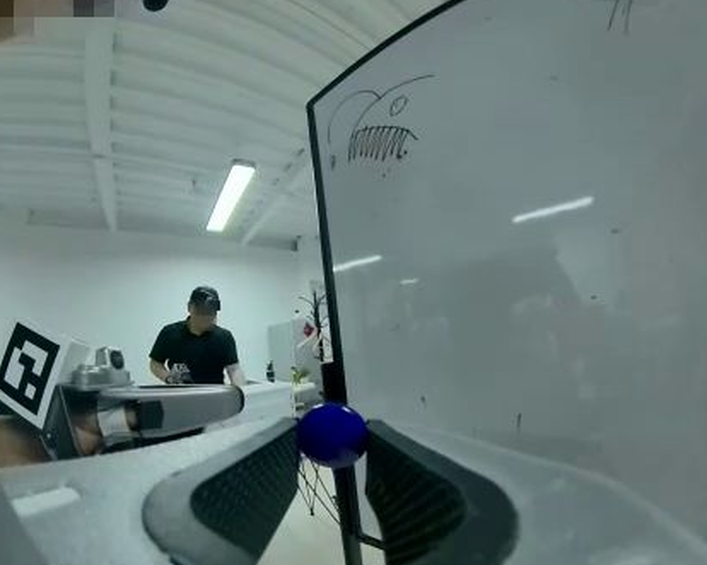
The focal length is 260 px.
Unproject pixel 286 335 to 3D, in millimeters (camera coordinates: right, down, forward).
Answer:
(-793, 626, 2934)

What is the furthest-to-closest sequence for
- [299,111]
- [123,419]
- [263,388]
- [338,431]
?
[299,111], [263,388], [123,419], [338,431]

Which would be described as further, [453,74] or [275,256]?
[275,256]

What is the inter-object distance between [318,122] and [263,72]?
1.468 metres

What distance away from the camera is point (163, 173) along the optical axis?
2031 mm

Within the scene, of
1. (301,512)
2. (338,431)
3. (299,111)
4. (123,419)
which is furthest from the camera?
(299,111)

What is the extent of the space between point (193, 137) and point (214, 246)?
1.653 m

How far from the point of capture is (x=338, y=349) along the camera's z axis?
41.1 cm

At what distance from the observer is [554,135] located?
0.790ft

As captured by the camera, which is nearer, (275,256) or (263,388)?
(263,388)

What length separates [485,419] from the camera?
26.3cm

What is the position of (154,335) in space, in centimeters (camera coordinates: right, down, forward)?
(-224.5, 58.8, 241.0)

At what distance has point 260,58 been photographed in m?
1.289

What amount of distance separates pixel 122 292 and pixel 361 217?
3224mm

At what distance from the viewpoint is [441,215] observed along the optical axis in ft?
1.070

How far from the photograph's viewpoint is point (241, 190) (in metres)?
1.972

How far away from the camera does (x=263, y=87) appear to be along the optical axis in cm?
150.9

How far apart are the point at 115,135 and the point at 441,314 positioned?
262.2 cm

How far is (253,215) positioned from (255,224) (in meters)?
0.137

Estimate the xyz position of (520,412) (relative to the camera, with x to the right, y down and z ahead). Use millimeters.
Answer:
(185, 140, 241)

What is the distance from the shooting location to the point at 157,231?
8.856ft

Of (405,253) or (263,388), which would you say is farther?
(263,388)

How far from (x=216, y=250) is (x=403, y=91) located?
335.7cm
